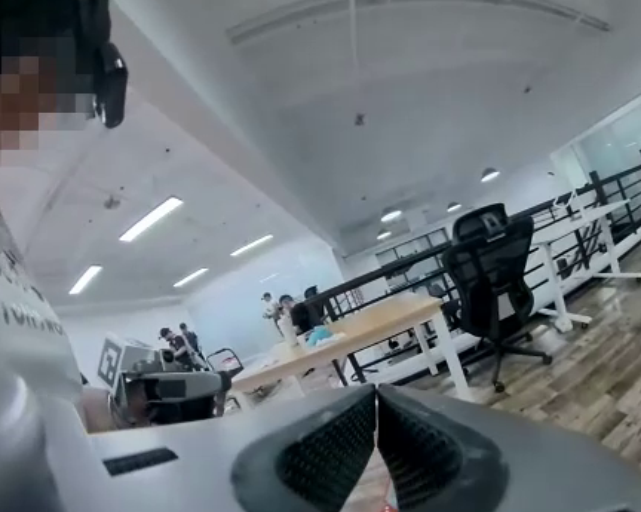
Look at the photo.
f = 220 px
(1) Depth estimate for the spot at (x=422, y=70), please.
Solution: 253.9 centimeters.
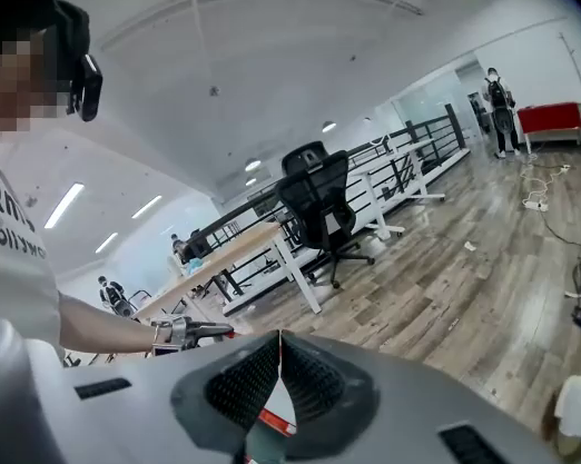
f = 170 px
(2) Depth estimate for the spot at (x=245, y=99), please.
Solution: 331.7 centimeters.
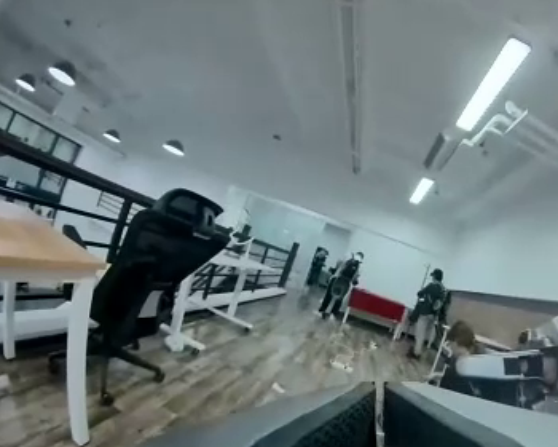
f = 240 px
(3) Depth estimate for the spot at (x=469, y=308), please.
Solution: 294.5 centimeters.
